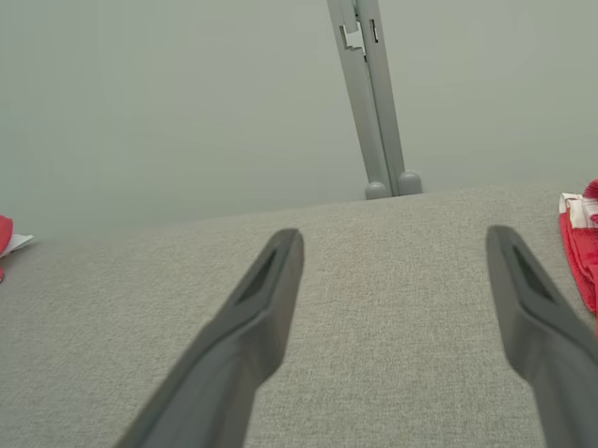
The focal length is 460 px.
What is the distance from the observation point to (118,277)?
1.464 ft

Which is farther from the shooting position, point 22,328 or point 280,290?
point 22,328

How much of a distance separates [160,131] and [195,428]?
30.95 inches

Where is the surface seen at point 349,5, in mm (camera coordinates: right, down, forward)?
(70, -312, 644)

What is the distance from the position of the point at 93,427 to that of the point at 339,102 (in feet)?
1.811

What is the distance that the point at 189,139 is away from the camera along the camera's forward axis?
800 millimetres

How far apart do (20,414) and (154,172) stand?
0.568 meters

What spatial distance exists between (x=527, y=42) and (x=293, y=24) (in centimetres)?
34.0

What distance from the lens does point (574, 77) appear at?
0.625m

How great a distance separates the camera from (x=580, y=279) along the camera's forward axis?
0.896 feet

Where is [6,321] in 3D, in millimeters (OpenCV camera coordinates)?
(-242, 81, 428)

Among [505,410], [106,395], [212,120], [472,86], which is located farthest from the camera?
[212,120]

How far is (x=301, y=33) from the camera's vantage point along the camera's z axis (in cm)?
67.5

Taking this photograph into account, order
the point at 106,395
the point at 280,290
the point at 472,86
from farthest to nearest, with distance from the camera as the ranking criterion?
1. the point at 472,86
2. the point at 106,395
3. the point at 280,290

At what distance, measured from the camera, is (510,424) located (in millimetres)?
215

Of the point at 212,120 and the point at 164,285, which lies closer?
the point at 164,285

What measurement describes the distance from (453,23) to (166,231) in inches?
18.74

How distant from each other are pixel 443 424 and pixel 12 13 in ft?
2.754

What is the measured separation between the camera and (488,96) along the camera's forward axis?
668 millimetres

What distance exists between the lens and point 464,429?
0.723 feet

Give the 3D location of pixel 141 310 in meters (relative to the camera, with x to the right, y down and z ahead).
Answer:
(-0.120, 0.066, 0.384)

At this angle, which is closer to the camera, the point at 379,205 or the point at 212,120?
the point at 379,205

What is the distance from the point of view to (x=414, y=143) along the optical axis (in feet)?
2.416
